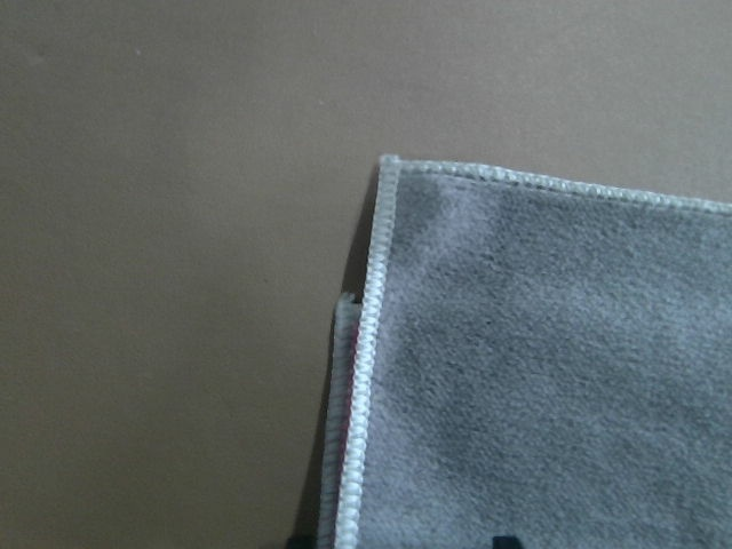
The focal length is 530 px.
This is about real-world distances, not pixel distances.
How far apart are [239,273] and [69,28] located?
0.300ft

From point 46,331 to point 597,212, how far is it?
0.172 meters

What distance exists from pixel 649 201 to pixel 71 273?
0.182m

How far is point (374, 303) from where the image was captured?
0.162m

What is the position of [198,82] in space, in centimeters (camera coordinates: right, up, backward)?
(-5.2, 6.0, -16.5)

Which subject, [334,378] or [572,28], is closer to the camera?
[334,378]

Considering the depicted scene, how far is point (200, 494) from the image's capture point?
0.154 meters

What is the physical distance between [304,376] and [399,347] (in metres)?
0.030

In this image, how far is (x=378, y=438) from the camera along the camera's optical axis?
156 mm

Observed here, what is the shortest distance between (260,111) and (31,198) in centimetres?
7.2

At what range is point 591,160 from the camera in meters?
0.178

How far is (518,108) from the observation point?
17.7 centimetres

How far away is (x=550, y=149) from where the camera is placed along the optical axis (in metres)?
0.177

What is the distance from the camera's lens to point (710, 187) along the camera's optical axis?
0.182 m

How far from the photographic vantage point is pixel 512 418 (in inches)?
6.32

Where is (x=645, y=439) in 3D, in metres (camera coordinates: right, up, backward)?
(0.086, -0.050, -0.164)

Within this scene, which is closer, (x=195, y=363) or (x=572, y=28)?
(x=195, y=363)

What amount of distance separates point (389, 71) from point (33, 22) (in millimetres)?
109

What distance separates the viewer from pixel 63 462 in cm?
15.0

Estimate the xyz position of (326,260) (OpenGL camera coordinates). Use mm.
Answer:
(-12, 5, -164)
